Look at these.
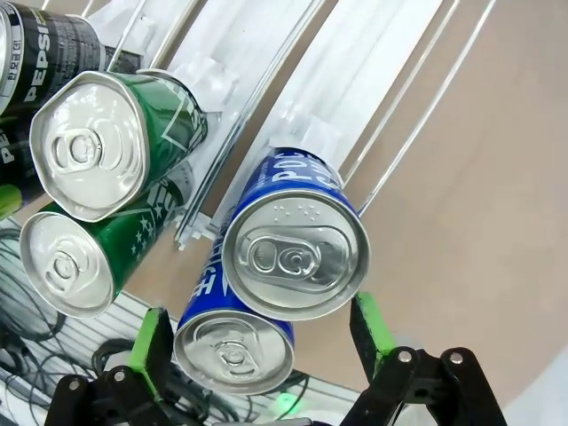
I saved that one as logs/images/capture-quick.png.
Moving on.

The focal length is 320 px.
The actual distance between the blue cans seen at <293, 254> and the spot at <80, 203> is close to 8 centimeters.
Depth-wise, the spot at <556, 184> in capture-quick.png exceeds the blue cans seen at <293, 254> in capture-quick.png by 14 centimeters.
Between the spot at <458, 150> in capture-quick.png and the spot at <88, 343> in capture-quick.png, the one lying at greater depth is the spot at <88, 343> in capture-quick.png.
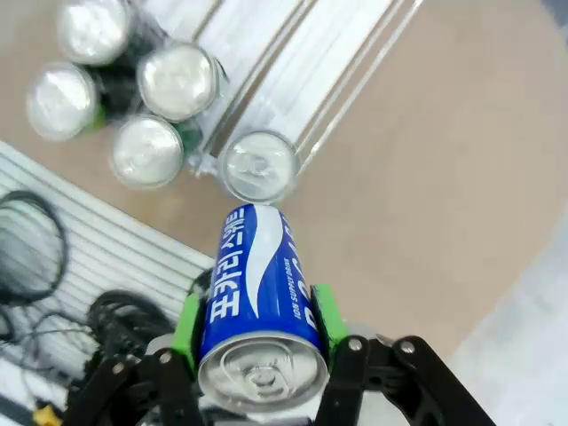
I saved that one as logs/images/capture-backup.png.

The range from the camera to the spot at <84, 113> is 18 centimeters.
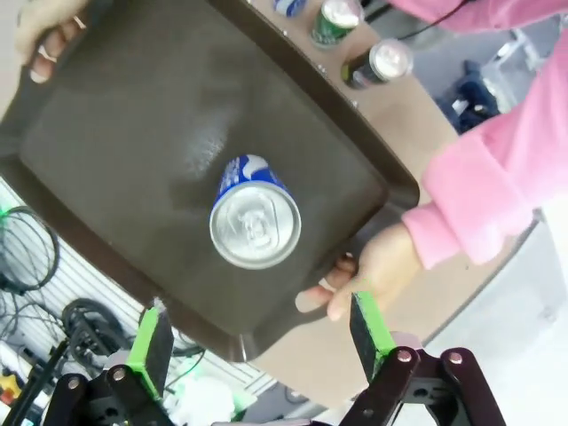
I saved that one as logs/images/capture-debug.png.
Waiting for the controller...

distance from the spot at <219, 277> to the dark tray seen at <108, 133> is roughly 20 centimeters
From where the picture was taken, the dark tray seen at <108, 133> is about 29 centimeters away.
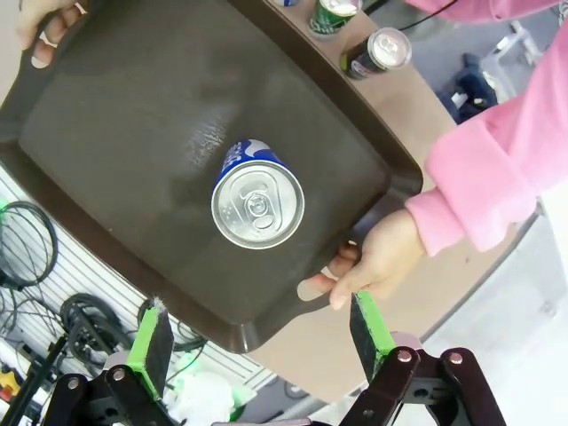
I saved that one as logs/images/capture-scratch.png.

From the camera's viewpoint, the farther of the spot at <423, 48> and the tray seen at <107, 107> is the spot at <423, 48>.
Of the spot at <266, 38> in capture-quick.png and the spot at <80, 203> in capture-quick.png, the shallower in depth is the spot at <80, 203> in capture-quick.png.
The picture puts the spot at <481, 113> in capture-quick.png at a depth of 23 centimeters.
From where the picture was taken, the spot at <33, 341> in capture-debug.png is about 71 centimeters away.
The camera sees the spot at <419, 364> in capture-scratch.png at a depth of 9 centimeters.
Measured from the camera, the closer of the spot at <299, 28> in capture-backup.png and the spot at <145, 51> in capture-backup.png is the spot at <145, 51> in capture-backup.png.
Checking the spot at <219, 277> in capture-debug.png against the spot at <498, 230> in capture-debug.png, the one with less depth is the spot at <498, 230> in capture-debug.png.
